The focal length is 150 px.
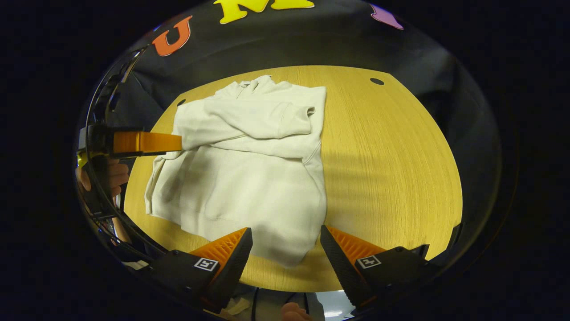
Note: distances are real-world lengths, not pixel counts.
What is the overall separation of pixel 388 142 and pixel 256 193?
0.26 meters

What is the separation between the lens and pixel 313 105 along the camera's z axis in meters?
0.29

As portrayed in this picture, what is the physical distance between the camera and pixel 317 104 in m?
0.28

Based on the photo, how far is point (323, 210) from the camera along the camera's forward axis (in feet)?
0.59

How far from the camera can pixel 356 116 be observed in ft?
0.87

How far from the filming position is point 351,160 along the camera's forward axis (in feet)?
0.71

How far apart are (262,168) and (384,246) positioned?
0.24 metres

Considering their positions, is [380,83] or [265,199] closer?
[265,199]

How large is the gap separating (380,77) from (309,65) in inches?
11.75

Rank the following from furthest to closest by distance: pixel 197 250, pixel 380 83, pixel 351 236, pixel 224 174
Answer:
1. pixel 380 83
2. pixel 224 174
3. pixel 351 236
4. pixel 197 250

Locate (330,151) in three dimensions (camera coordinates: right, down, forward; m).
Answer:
(0.076, -0.023, 0.232)

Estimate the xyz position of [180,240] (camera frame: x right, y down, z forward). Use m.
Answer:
(-0.210, 0.172, 0.186)

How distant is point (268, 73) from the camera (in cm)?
45.6

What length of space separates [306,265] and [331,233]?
0.08 meters

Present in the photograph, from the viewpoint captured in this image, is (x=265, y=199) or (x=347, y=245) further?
(x=265, y=199)

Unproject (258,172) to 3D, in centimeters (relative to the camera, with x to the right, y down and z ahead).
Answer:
(-4.4, 1.5, 22.4)

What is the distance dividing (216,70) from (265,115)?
0.52 m

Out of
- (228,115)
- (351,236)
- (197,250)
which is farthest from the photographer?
(228,115)

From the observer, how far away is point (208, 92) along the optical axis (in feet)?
1.57

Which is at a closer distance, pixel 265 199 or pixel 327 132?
pixel 265 199

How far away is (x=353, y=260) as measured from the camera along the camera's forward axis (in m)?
0.07

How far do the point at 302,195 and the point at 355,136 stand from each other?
0.517 ft

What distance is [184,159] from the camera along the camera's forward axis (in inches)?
10.33
